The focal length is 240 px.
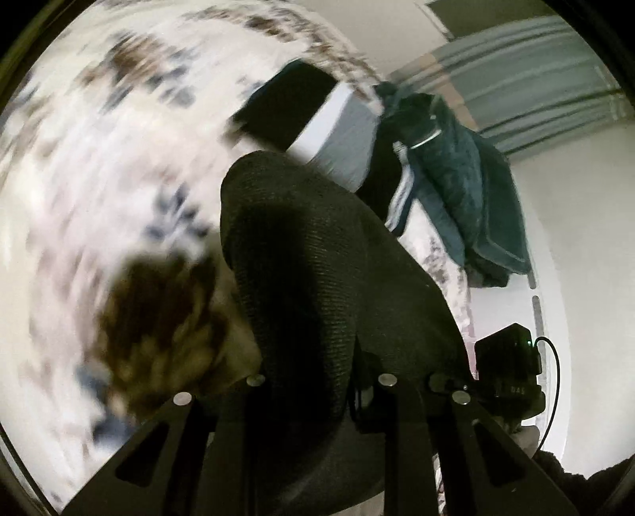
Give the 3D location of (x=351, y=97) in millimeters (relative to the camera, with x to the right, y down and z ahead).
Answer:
(52, -302, 360)

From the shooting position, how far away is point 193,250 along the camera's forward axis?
19.9cm

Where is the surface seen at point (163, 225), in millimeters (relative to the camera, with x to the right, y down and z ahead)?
(-139, -36, 180)

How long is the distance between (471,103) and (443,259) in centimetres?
118.3

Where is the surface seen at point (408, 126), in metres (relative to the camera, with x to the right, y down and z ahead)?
(0.254, -0.409, 0.598)

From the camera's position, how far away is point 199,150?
0.720ft

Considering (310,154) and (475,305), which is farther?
(475,305)

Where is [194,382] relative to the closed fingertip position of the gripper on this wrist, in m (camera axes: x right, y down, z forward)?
(-0.107, 0.063, 0.039)

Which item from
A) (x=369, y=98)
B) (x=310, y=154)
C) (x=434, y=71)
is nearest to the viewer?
(x=310, y=154)

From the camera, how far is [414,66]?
976 millimetres

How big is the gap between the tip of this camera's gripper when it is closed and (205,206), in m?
0.169

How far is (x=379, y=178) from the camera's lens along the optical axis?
368 millimetres

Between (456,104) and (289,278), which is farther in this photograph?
(456,104)

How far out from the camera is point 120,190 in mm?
152

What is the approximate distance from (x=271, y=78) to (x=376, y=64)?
3.938ft

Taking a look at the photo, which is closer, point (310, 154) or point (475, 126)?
point (310, 154)

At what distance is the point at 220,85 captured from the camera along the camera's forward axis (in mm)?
256

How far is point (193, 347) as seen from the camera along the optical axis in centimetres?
17.9

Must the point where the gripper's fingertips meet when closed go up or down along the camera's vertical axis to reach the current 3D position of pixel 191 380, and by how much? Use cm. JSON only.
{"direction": "down", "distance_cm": 6.1}

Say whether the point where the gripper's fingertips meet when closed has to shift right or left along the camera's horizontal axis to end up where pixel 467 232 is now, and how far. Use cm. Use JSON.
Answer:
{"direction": "right", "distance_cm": 52.1}

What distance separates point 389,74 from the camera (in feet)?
3.530

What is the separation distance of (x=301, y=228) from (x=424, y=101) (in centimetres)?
86.8

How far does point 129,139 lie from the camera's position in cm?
16.0

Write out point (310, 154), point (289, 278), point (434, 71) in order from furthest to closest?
1. point (434, 71)
2. point (310, 154)
3. point (289, 278)

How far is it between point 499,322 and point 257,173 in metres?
1.182

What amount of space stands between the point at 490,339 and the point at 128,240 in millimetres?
370

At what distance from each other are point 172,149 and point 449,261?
0.827 m
